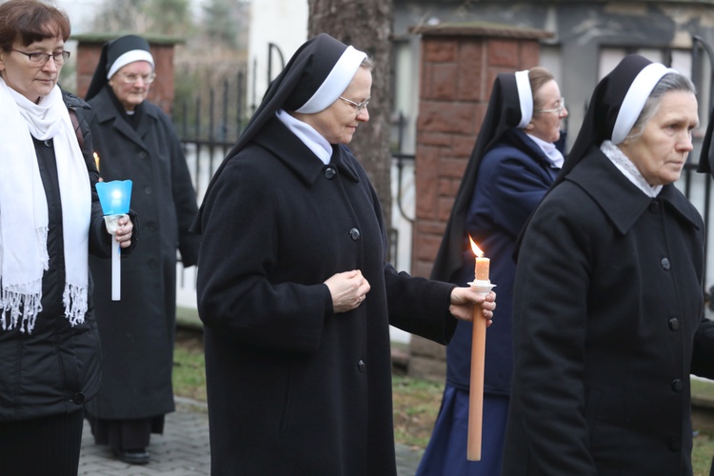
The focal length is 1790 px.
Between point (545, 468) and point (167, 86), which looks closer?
point (545, 468)

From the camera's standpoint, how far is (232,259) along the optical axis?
5.16 metres

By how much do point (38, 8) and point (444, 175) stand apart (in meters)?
5.96

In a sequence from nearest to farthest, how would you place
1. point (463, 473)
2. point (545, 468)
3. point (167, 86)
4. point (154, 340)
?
point (545, 468) < point (463, 473) < point (154, 340) < point (167, 86)

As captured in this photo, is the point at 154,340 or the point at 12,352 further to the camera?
the point at 154,340

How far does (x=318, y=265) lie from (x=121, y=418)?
4.46 meters

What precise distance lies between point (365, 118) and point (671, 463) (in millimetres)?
1396

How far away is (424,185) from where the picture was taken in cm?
1175

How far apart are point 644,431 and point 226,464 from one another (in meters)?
1.26

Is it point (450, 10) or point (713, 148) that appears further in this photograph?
point (450, 10)

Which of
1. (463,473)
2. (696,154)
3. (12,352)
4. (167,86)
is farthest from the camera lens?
(696,154)

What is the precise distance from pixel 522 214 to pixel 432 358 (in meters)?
4.22

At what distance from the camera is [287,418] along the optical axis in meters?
5.29

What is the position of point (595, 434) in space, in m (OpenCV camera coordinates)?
(0.66, 0.54, 4.93)

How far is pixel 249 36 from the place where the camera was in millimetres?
41267

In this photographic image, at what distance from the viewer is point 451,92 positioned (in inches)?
452

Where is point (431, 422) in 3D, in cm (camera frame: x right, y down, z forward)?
(44, 109, 1063)

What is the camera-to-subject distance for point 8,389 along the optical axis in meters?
5.66

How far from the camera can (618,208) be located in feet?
16.4

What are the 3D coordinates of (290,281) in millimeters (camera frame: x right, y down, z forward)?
(-196, 128, 5315)

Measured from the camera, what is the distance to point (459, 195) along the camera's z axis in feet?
26.3

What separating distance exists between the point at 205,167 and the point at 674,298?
2344 centimetres

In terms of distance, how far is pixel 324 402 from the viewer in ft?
17.4
